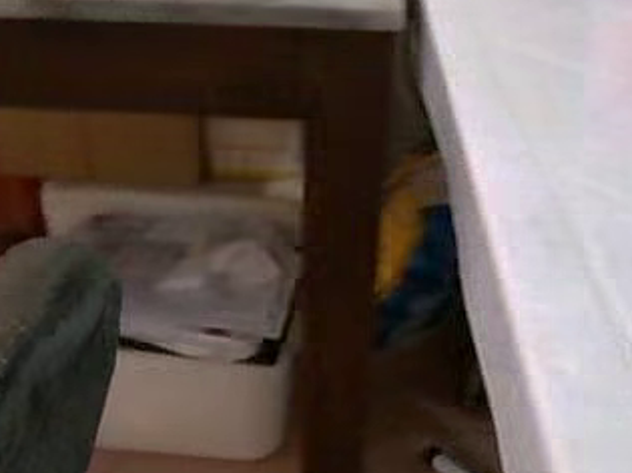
I want to know how far pixel (606, 185) is from the camera. Report lengths in inches.
Answer: The range from the camera to pixel (606, 185) is 12.4 in.
Estimate the distance between the camera and pixel (159, 265). Report lengths in inches.
Answer: From the viewpoint of this photo, pixel (159, 265) is 40.2 in away.
Please tell me the depth of pixel (231, 365) as seen from the camera. Report lengths in inches.
Answer: The distance between the camera and pixel (231, 365) comes out to 37.5 in.
From this vantage point, how far off is pixel (95, 361) in inches?
Answer: The distance between the camera and pixel (95, 361) comes out to 3.6 in.
